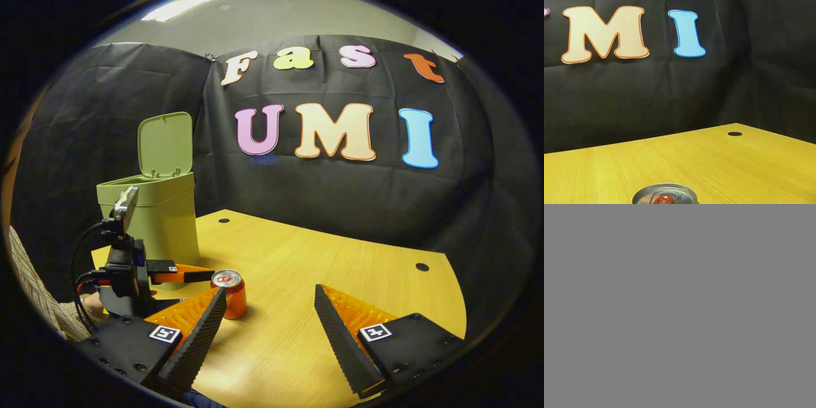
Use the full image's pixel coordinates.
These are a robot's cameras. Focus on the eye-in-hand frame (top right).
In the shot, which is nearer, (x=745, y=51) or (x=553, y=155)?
(x=553, y=155)

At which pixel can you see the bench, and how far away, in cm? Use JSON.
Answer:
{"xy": [788, 176], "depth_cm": 31.3}

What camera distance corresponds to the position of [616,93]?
2.198 ft

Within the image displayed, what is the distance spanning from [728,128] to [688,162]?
39.7cm

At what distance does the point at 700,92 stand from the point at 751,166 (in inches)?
20.07

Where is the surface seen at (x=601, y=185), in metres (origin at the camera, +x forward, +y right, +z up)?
(0.308, -0.154, -0.182)

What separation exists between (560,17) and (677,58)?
53.2 centimetres

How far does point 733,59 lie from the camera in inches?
36.02

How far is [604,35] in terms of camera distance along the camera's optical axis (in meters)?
0.648

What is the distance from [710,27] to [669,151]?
0.713 m

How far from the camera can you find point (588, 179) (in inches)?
12.84

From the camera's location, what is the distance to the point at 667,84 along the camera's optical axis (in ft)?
2.524

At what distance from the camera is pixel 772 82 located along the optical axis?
87.0cm

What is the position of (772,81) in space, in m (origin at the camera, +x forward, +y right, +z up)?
(0.868, 0.469, 0.135)

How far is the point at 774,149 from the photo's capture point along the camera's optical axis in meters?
0.479

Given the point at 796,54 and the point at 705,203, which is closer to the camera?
the point at 705,203

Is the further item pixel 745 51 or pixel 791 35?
pixel 745 51

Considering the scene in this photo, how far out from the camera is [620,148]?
544 millimetres
